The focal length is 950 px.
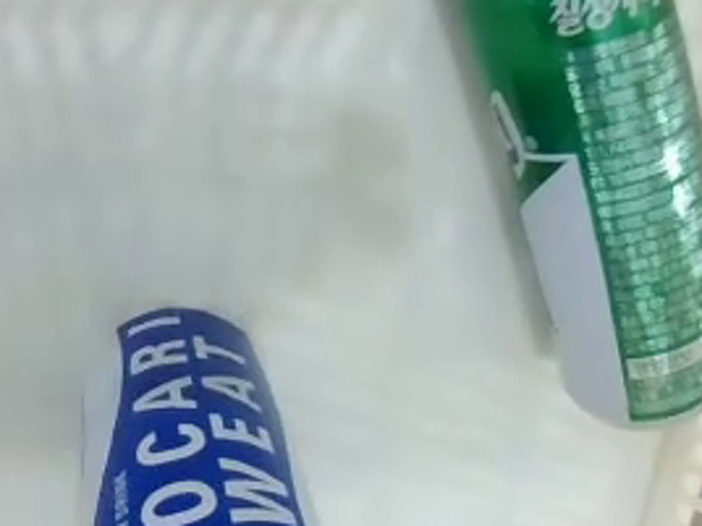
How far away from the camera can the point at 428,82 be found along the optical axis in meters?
0.253

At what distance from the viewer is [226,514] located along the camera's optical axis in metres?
0.169

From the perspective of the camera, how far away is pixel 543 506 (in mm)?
312

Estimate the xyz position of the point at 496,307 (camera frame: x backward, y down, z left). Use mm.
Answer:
(-281, 13, -43)

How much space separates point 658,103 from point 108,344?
157 mm

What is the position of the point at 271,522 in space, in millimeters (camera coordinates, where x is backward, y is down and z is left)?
(-170, 48, 14)

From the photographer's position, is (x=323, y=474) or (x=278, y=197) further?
(x=323, y=474)

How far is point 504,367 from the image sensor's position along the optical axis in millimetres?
289

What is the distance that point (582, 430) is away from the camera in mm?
305

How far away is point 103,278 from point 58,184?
2.9cm

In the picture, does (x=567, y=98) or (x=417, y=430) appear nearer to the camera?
(x=567, y=98)

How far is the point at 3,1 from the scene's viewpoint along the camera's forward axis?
0.218 metres

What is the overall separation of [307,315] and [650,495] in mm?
146

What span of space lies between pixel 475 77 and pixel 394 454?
0.116m

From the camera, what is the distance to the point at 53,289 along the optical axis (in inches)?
9.70

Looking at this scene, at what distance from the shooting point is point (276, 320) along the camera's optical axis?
0.265 metres

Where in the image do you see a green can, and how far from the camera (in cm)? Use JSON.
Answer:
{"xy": [598, 160], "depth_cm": 22.0}

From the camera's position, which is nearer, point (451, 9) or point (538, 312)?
point (451, 9)
